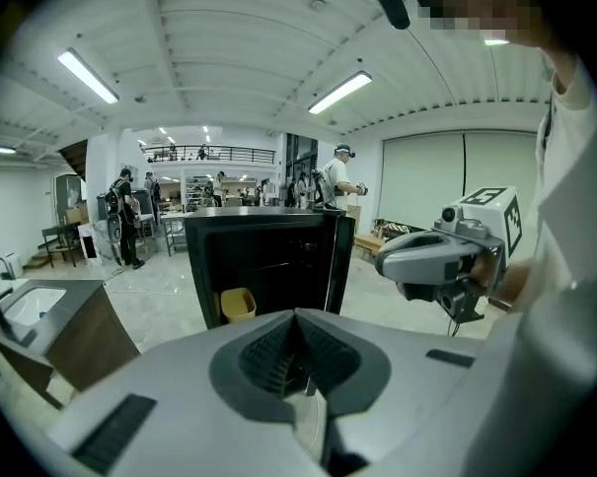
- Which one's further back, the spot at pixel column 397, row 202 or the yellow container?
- The spot at pixel column 397, row 202.
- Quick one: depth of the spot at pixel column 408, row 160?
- 2.41 metres.
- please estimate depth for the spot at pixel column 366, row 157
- 3.04 metres.
